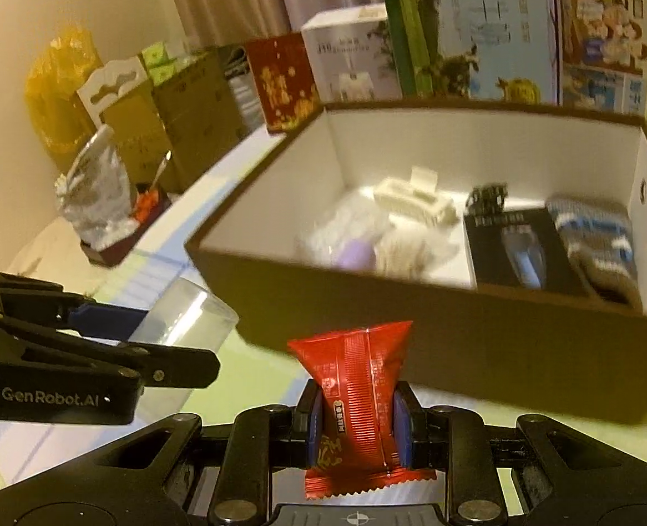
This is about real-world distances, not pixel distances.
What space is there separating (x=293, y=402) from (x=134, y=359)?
191mm

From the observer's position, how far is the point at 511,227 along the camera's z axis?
0.32 metres

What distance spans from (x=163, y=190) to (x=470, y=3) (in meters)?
1.04

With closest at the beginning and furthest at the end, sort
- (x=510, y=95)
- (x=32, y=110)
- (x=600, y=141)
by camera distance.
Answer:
(x=600, y=141) < (x=510, y=95) < (x=32, y=110)

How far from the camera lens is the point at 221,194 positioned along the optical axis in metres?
0.59

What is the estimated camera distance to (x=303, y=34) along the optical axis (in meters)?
0.54

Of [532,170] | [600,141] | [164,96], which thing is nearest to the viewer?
[600,141]

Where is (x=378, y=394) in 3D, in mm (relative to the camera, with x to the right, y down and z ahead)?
(17, 42, 129)

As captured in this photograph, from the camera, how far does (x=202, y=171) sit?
132.7 centimetres

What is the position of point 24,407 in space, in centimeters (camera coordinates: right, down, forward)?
(-9.4, 4.2, 9.8)

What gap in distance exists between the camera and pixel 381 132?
17.04 inches

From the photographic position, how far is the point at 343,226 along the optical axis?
418mm

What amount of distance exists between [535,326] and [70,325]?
0.24 m

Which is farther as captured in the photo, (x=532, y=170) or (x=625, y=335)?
(x=532, y=170)

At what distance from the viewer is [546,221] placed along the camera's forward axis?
0.32 m

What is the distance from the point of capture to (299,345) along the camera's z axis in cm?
14.7

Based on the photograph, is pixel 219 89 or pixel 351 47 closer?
pixel 351 47

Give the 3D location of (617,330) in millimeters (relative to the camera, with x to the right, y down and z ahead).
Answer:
(147, 32, 168)

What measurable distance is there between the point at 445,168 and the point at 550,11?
0.24 m

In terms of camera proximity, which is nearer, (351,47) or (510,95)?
(510,95)

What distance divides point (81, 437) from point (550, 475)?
411 mm

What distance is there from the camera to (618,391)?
0.20m

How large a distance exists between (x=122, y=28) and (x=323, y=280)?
1.93 m
